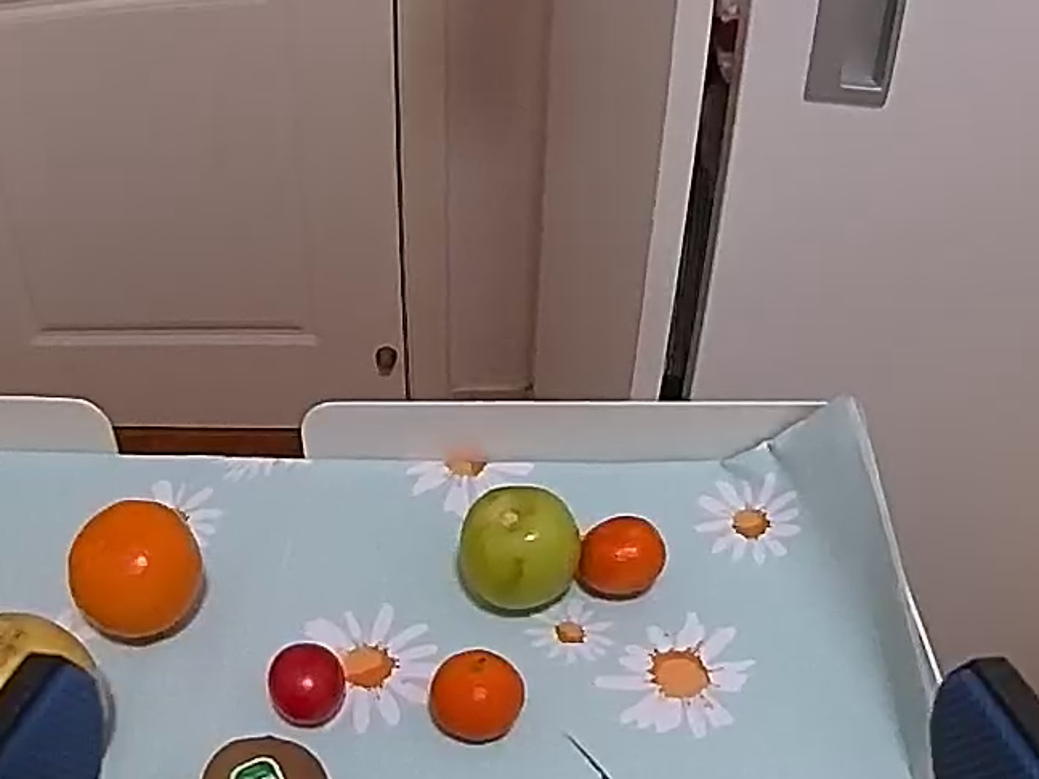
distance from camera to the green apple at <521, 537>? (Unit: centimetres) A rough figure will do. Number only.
41
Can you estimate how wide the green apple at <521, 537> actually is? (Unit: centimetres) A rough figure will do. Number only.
5
